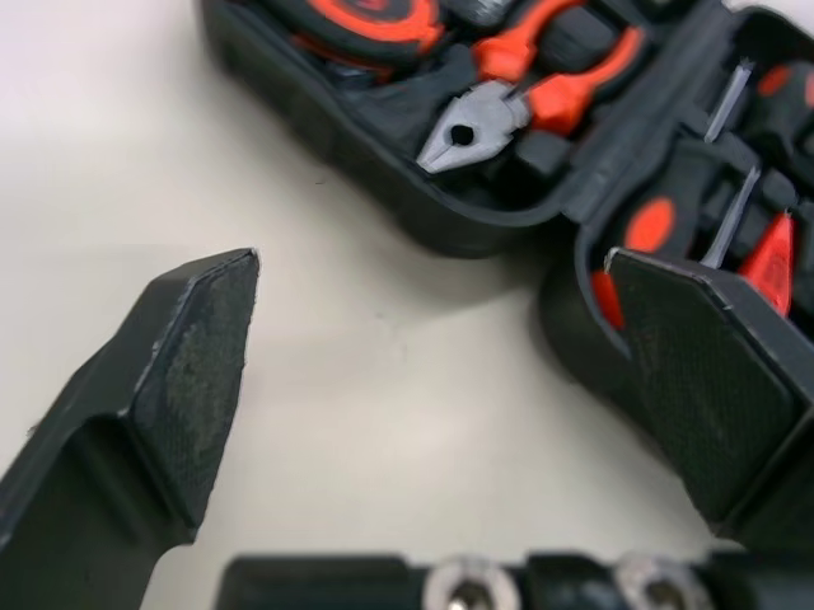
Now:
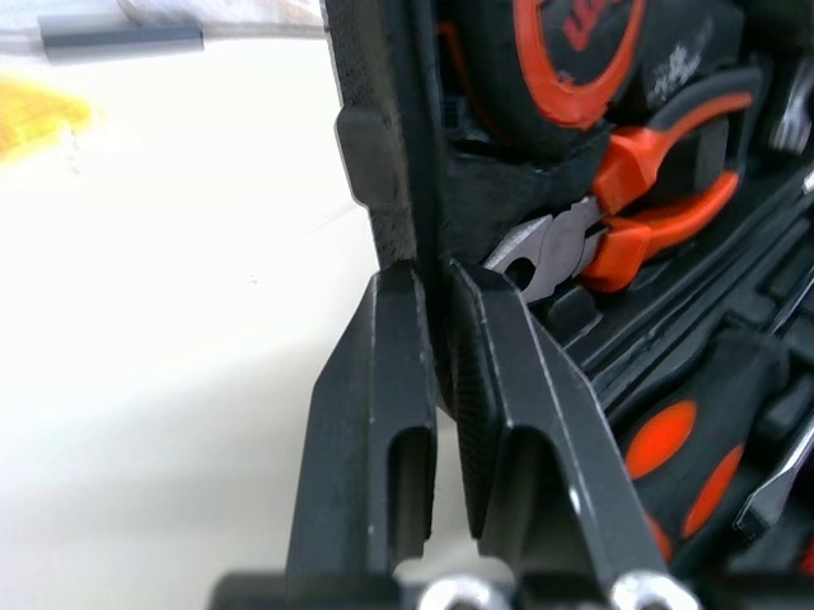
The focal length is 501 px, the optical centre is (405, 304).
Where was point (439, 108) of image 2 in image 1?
moved
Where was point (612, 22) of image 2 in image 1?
out of view
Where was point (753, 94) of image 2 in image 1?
out of view
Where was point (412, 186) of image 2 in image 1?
moved
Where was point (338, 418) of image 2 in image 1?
on the gripper
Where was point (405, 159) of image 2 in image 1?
moved
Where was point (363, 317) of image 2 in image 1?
on the gripper
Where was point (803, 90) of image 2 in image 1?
out of view
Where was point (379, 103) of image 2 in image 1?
moved
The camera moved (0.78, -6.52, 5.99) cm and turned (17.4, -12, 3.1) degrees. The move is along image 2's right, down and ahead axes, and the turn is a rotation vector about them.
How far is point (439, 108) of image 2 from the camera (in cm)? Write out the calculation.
Match in image 1: it moved, so can't triangulate
Depth ≈ 8.3 cm
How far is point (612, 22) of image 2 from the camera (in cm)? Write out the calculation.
Match in image 1: out of view, so can't triangulate
Depth ≈ 9.7 cm
